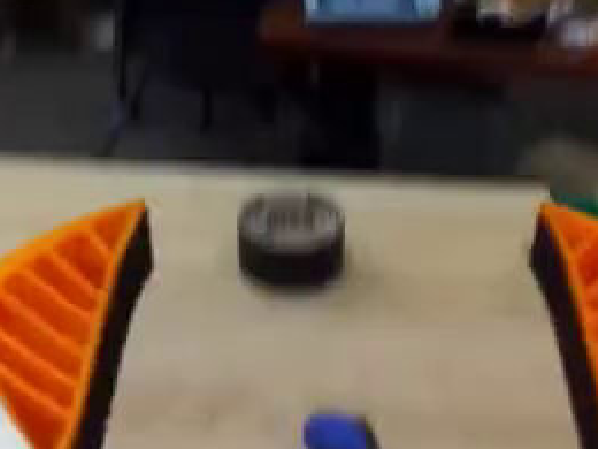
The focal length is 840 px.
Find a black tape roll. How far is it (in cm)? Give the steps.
Location: (293, 222)
Opposite edges: (240, 241), (343, 241)
Span in pixels = 343 − 240 = 103 px
Real span ≈ 8.0 cm
Distance from the camera = focal length × real span ÷ span in pixels = 840 × 8.0 ÷ 103 = 65.2 cm
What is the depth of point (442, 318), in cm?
64.1
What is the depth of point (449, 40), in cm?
140.8
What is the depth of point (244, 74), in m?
2.133
